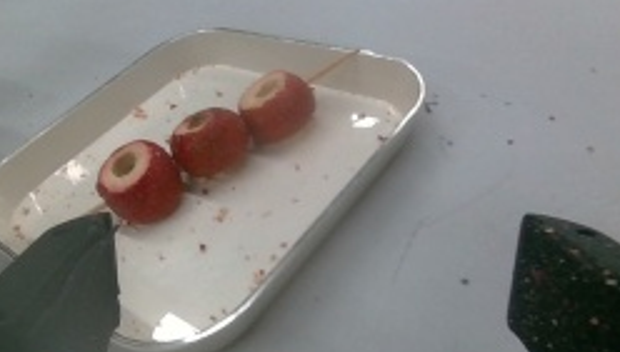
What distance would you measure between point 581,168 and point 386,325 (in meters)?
0.09

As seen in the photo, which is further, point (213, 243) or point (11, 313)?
point (213, 243)

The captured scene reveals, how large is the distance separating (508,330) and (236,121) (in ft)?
0.39

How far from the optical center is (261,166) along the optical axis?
214 mm

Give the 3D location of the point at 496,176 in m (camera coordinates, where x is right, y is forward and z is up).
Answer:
(0.063, 0.190, 0.000)

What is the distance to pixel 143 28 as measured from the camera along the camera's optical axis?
13.74 inches

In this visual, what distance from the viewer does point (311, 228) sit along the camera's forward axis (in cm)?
16.3

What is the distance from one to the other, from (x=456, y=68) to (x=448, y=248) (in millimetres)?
100

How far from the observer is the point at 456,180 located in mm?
192

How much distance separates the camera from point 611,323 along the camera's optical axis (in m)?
0.07

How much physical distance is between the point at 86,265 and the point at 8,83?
0.31 m

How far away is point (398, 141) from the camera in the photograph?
19.5 centimetres

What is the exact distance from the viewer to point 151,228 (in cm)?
20.0

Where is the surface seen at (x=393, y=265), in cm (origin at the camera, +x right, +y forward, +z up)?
(2.6, 17.0, -2.8)

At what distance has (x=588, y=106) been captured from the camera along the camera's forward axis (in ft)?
0.68

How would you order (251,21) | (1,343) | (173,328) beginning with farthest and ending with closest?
(251,21)
(173,328)
(1,343)

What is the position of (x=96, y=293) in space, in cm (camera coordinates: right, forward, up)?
(-3.2, 7.8, -1.8)

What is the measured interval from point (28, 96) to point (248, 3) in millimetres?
144

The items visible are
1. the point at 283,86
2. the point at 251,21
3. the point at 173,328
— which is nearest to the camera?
the point at 173,328

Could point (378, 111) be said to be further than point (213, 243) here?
Yes

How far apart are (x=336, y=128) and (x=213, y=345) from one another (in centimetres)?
10.6

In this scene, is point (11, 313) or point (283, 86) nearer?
point (11, 313)

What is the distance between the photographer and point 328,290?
0.550 ft
